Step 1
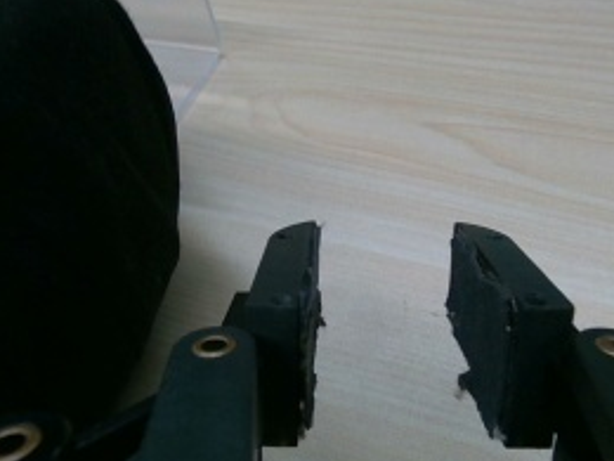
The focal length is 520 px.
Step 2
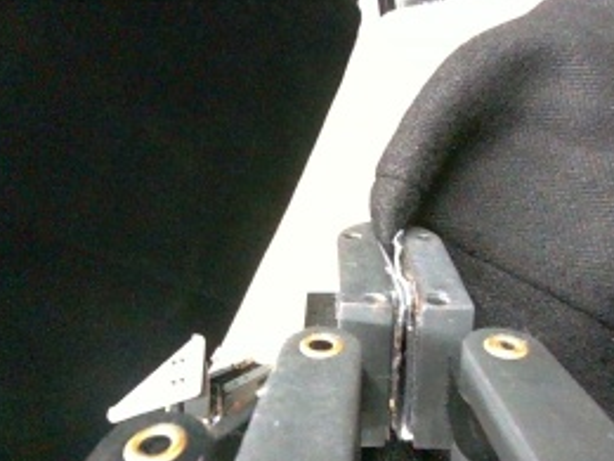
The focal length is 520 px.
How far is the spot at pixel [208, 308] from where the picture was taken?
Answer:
56.6 inches.
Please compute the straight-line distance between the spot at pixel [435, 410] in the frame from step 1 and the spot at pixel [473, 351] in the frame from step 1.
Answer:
2.9 inches.
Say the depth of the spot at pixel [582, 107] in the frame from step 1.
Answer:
8.5 inches.
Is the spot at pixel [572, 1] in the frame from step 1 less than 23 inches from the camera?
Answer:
Yes.
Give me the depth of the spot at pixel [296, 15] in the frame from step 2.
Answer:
54.1 inches.
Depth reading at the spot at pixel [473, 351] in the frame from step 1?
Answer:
3.5 inches.
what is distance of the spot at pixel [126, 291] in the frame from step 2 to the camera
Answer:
50.5 inches.
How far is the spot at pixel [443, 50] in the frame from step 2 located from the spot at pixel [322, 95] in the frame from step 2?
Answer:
36.3 inches.
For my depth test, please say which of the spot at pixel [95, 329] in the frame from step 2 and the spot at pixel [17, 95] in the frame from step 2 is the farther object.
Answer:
The spot at pixel [95, 329] in the frame from step 2.
